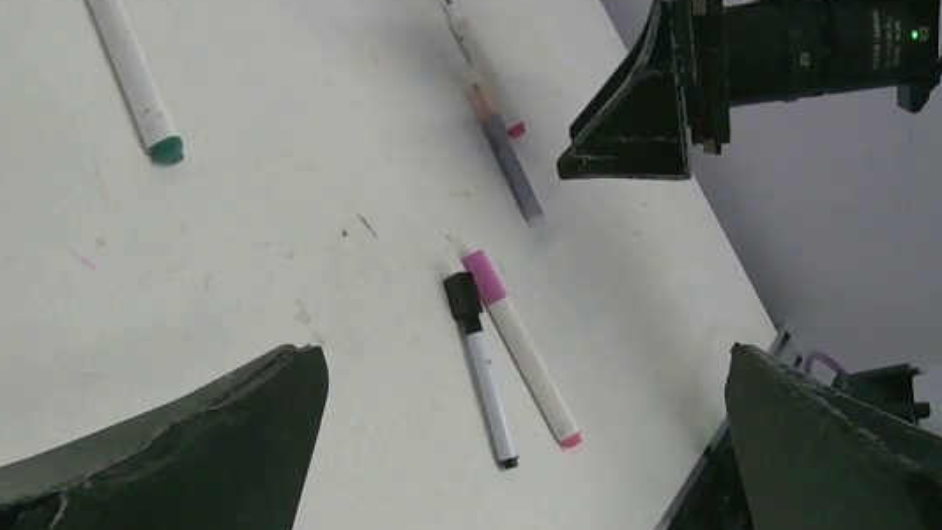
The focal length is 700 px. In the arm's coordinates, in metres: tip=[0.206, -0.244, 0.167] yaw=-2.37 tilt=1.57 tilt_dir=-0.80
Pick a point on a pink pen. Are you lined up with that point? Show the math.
Pink pen: at (516, 341)
Going straight down, the gripper lands at: (194, 524)
Error right in the picture ≈ 0.140 m
Error up in the picture ≈ 0.138 m
Picture right, in the arm's axes = (cos(yaw), sin(yaw)) = (cos(-2.37), sin(-2.37)) = (-0.717, -0.697)
Picture up, in the arm's axes = (-sin(yaw), cos(yaw)) = (0.697, -0.717)
Move = error right * picture right + error up * picture up = 0.140 * (-0.717, -0.697) + 0.138 * (0.697, -0.717) = (-0.004, -0.197) m
Target = tip + move = (0.206, -0.244) + (-0.004, -0.197) = (0.202, -0.441) m
Distance to move = sqrt((-0.004)^2 + (-0.197)^2) = 0.197 m
Lined up (within 0.02 m)? 0.197 >= 0.02, so no
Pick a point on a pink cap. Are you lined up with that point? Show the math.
Pink cap: at (478, 265)
Going straight down, the gripper lands at: (194, 524)
Error right in the picture ≈ 0.105 m
Error up in the picture ≈ 0.171 m
Picture right, in the arm's axes = (cos(yaw), sin(yaw)) = (cos(-2.37), sin(-2.37)) = (-0.717, -0.697)
Picture up, in the arm's axes = (-sin(yaw), cos(yaw)) = (0.697, -0.717)
Move = error right * picture right + error up * picture up = 0.105 * (-0.717, -0.697) + 0.171 * (0.697, -0.717) = (0.044, -0.196) m
Target = tip + move = (0.206, -0.244) + (0.044, -0.196) = (0.250, -0.440) m
Distance to move = sqrt(0.044^2 + (-0.196)^2) = 0.201 m
Lined up (within 0.02 m)? 0.201 >= 0.02, so no
